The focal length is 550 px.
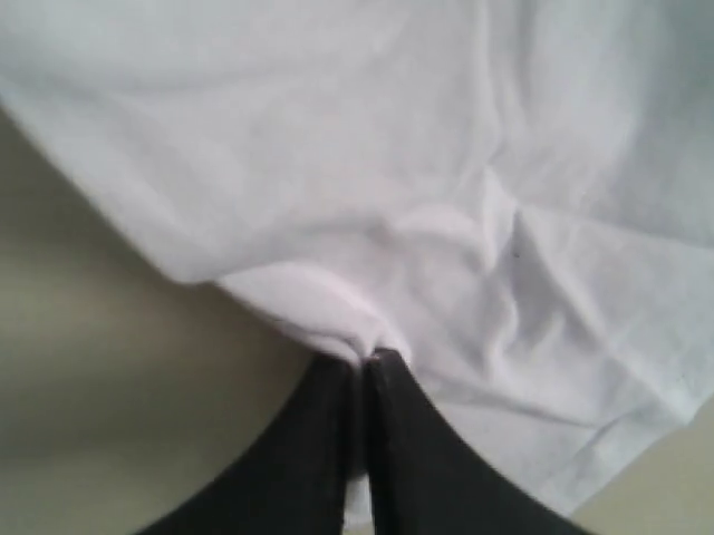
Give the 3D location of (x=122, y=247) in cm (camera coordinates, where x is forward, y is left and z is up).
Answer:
(10.9, 4.6, -0.1)

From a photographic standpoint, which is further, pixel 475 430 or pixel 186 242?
pixel 475 430

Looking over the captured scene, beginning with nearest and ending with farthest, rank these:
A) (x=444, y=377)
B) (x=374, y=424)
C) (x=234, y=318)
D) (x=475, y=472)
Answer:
(x=475, y=472) < (x=374, y=424) < (x=234, y=318) < (x=444, y=377)

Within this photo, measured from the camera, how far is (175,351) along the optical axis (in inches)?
4.68

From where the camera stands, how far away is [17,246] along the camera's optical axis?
0.104 metres

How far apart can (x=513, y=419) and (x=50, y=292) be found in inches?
4.77

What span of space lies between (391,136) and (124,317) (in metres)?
0.068

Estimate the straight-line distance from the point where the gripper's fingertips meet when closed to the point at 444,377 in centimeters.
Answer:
3.0

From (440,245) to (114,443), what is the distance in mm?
85

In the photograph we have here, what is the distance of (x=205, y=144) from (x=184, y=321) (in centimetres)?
3.8

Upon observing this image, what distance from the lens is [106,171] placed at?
0.103 m

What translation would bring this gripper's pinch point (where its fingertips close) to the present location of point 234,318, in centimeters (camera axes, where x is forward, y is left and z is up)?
(0.1, 2.8, 1.5)

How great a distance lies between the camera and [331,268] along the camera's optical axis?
0.411ft

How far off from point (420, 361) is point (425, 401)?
4.7 cm

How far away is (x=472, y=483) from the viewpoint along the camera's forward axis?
69mm

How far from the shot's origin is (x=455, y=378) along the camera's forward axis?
141 millimetres

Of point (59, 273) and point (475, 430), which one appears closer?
point (59, 273)

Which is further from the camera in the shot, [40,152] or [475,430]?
[475,430]

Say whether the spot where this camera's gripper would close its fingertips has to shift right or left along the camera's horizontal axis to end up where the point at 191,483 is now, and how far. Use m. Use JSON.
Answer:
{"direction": "left", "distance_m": 0.040}

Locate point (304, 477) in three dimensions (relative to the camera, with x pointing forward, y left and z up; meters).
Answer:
(0.072, 0.007, -0.031)

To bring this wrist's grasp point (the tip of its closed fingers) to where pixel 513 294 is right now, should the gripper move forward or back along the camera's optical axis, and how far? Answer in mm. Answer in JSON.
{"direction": "forward", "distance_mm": 24}

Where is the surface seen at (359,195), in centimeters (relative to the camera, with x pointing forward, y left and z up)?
(12.0, -0.1, 1.0)

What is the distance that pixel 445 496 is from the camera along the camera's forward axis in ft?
0.216

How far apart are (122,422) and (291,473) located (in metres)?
0.065

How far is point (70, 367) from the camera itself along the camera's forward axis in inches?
4.47

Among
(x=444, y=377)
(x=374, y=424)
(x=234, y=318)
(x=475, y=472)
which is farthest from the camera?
(x=444, y=377)

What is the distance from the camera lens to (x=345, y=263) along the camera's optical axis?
12.6cm
